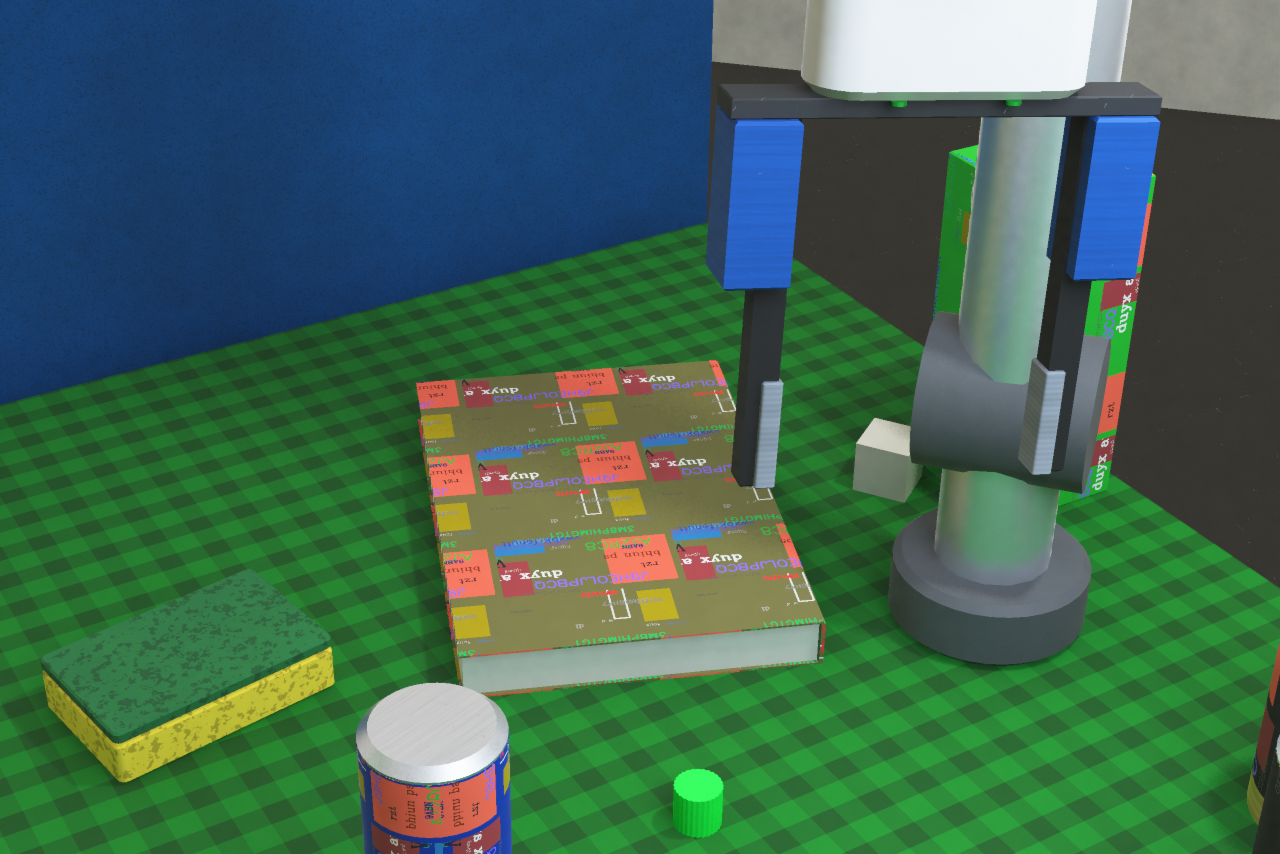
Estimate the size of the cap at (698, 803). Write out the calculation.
Real span: about 2.8 cm
Edge pixels: (698, 769), (698, 837)
Span in pixels = 837 - 769 = 68 px
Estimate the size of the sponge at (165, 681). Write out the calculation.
Real span: about 11.5 cm
Edge pixels: (67, 726), (308, 617)
Span in pixels = sqrt((308 - 67)^2 + (726 - 617)^2) = 265 px
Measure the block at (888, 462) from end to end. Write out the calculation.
Real span: about 3.9 cm
Edge pixels: (880, 495), (898, 423)
Span in pixels = sqrt((898 - 880)^2 + (495 - 423)^2) = 74 px
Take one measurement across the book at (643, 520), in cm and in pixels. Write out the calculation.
Real span: about 17.1 cm
Edge pixels: (437, 541), (777, 507)
Span in pixels = sqrt((777 - 437)^2 + (541 - 507)^2) = 342 px
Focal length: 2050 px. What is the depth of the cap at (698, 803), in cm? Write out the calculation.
Depth = focal length * real span / span in pixels = 2050 * 2.8 / 68 = 84.4 cm
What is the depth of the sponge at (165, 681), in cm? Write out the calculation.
Depth = focal length * real span / span in pixels = 2050 * 11.5 / 265 = 89.0 cm
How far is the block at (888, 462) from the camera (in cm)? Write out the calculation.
Depth = focal length * real span / span in pixels = 2050 * 3.9 / 74 = 108.0 cm
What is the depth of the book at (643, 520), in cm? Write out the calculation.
Depth = focal length * real span / span in pixels = 2050 * 17.1 / 342 = 102.5 cm
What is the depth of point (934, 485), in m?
1.093
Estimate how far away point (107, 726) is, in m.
0.872
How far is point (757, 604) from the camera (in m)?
0.959
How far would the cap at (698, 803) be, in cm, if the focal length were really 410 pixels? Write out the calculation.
Depth = focal length * real span / span in pixels = 410 * 2.8 / 68 = 16.9 cm
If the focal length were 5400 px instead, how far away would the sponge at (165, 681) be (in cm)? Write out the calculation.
Depth = focal length * real span / span in pixels = 5400 * 11.5 / 265 = 234.3 cm
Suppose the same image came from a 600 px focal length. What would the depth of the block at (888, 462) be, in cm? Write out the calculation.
Depth = focal length * real span / span in pixels = 600 * 3.9 / 74 = 31.6 cm
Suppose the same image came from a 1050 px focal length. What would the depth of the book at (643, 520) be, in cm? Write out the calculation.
Depth = focal length * real span / span in pixels = 1050 * 17.1 / 342 = 52.5 cm
